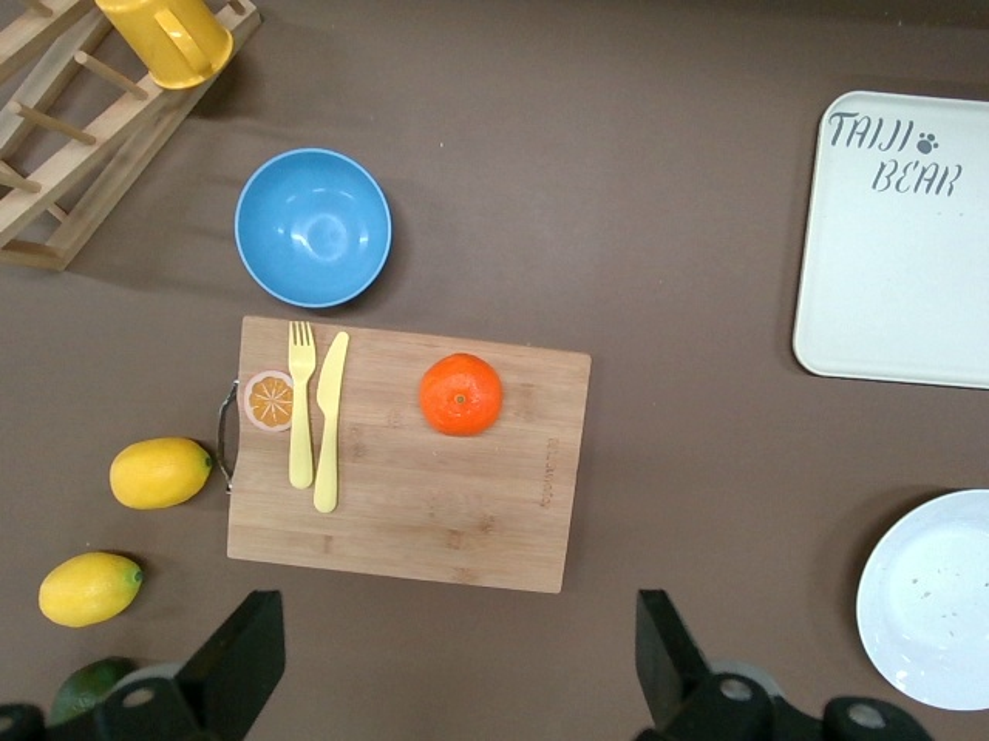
In the real scene, the plate seen at (921, 609) and the orange seen at (461, 386) are separated by 52 cm, point to point.
A grasp on the orange seen at (461, 386) requires a jaw opening of about 7 cm.
The estimated depth of the orange seen at (461, 386) from the camera is 51 cm.
